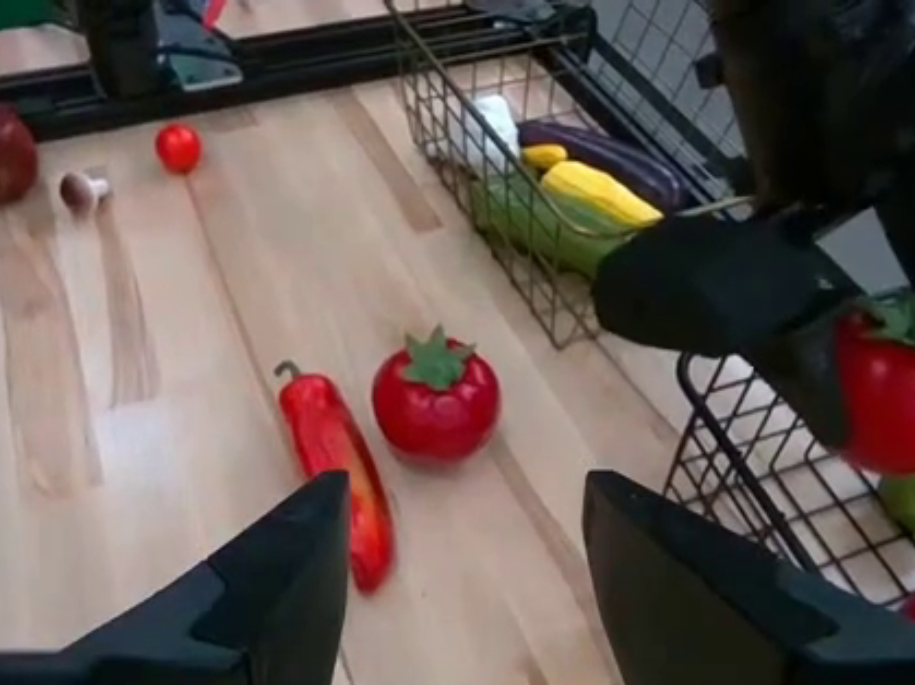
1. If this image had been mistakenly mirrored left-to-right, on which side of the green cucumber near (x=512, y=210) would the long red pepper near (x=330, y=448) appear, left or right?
right
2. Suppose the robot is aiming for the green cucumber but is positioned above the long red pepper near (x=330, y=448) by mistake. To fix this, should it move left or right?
right
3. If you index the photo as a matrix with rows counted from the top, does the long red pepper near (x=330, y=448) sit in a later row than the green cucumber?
yes
